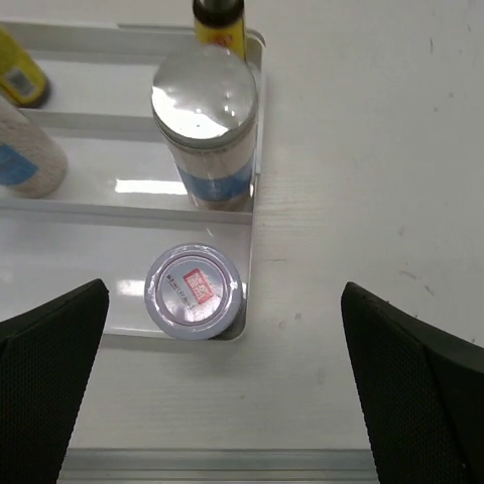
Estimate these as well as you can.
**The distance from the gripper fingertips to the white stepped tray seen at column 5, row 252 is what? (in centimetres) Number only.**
28.7

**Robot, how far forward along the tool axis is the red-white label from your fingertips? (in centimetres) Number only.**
5.8

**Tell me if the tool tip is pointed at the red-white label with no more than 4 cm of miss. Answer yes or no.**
No

